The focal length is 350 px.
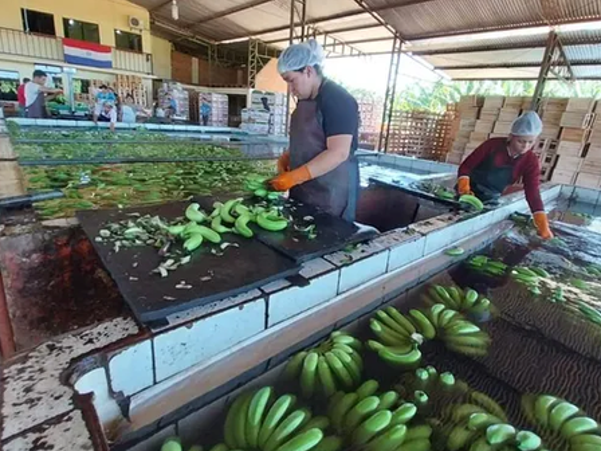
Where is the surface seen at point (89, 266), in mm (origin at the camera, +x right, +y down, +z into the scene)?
(-1164, 221, 2006)

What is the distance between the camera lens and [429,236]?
2.69 metres

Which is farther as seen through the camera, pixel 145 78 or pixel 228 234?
pixel 145 78

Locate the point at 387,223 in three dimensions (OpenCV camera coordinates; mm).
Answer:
(1256, -40, 5092)

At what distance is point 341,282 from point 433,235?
111 centimetres

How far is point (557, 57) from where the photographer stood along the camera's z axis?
1117 cm

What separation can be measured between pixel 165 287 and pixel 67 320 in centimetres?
49

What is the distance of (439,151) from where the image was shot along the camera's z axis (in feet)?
47.3

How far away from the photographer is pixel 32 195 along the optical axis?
3015mm

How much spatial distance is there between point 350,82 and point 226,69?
1284 cm

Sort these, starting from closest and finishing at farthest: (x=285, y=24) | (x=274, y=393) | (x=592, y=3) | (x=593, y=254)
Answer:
(x=274, y=393) → (x=593, y=254) → (x=592, y=3) → (x=285, y=24)

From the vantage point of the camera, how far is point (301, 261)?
1786 mm

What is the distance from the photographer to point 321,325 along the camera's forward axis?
1988 millimetres

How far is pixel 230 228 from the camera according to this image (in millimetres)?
2141

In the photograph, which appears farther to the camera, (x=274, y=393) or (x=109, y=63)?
(x=109, y=63)

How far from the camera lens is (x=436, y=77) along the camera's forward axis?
52.5 feet

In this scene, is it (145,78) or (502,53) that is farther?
(145,78)

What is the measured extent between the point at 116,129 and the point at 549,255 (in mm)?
11638

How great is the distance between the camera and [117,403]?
1327 millimetres

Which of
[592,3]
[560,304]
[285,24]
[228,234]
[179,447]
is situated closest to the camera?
[179,447]

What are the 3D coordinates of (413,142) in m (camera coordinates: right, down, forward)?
(4.80, -3.51, 14.69)

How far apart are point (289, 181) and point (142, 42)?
22.6 m

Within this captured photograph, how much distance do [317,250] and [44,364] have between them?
119cm
